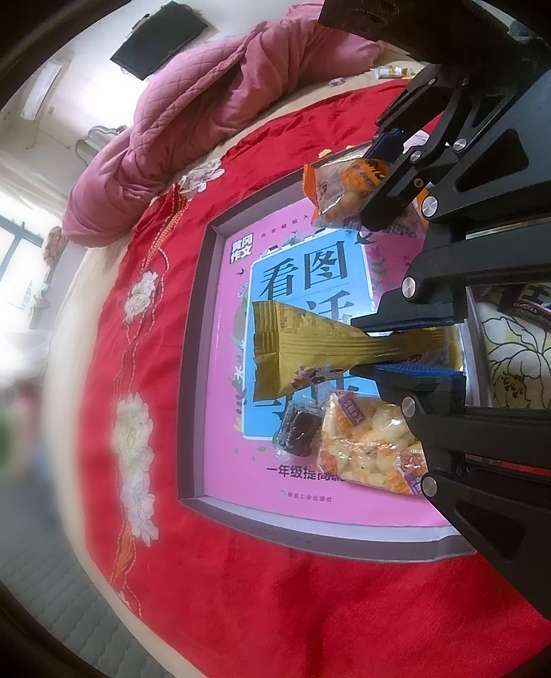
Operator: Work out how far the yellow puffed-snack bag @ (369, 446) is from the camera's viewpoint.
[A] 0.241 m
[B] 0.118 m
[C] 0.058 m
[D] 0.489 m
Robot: [B]
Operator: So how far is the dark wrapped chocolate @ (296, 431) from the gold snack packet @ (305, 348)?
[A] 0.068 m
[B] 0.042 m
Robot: [A]
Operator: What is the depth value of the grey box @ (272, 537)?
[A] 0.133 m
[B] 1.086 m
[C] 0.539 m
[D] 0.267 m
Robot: [A]
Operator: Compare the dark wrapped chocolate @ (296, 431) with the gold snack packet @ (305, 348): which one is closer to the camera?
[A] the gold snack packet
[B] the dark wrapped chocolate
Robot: [A]
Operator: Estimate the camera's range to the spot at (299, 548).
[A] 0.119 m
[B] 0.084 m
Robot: [A]
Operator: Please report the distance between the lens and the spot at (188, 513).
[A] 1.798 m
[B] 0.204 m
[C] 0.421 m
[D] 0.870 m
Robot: [B]
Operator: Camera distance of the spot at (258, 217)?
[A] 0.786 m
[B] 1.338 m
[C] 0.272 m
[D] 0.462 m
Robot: [C]
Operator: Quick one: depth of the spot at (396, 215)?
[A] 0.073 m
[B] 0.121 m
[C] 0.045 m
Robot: [B]
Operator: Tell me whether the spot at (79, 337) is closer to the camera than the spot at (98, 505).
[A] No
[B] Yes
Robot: [A]
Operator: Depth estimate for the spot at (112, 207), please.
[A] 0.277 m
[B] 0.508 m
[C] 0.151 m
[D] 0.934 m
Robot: [B]
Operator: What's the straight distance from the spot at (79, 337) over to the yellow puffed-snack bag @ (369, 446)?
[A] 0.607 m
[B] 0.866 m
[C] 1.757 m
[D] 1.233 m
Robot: [B]
